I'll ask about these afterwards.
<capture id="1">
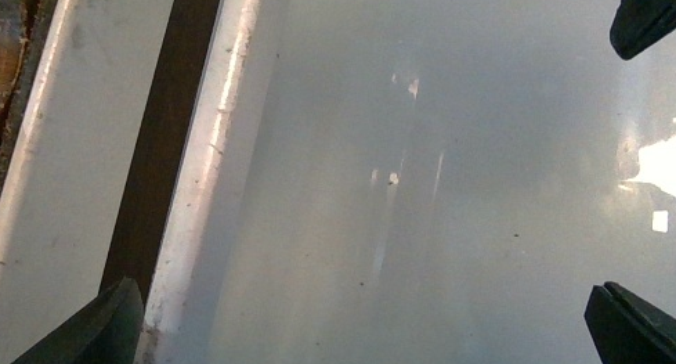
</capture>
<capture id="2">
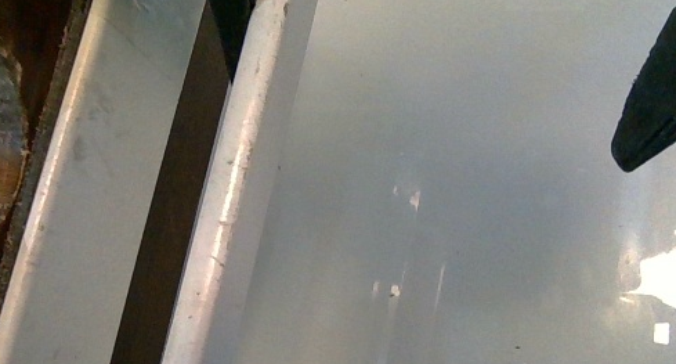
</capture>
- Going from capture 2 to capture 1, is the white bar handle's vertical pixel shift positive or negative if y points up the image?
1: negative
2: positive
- 2
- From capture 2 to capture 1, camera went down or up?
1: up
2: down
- 2
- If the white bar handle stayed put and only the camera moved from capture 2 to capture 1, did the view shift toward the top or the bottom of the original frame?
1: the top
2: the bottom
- 2
